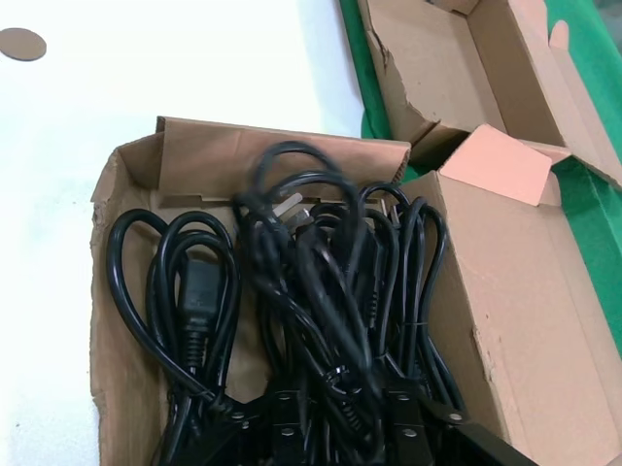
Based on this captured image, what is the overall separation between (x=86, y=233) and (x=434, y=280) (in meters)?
0.22

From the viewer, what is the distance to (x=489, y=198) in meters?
0.33

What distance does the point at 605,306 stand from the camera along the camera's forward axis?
390 mm

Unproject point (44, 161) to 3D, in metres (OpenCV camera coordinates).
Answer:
(-0.159, -0.044, 0.222)

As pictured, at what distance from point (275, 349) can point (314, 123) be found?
187mm

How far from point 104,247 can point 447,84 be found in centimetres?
37.7

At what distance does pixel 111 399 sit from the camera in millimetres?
157

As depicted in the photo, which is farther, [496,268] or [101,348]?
[496,268]

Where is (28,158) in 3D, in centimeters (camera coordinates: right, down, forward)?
(-16.5, -4.5, 21.9)

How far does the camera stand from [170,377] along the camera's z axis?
19.0 centimetres

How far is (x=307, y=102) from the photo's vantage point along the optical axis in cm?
32.5

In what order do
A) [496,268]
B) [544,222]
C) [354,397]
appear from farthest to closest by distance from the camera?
1. [544,222]
2. [496,268]
3. [354,397]

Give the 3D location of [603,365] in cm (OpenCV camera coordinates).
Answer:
(27.2, 12.2, 35.3)

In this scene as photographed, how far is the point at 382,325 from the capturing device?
0.23m

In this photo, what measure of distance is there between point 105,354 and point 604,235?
0.47 meters

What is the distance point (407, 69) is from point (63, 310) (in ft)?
1.20

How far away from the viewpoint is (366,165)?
0.27 m

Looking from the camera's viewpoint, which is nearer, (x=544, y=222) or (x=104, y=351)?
(x=104, y=351)

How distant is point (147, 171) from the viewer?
8.78 inches

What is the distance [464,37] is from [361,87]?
0.21 metres

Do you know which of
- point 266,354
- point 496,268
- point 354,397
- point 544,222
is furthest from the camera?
point 544,222

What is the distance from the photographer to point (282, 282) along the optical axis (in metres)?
0.18
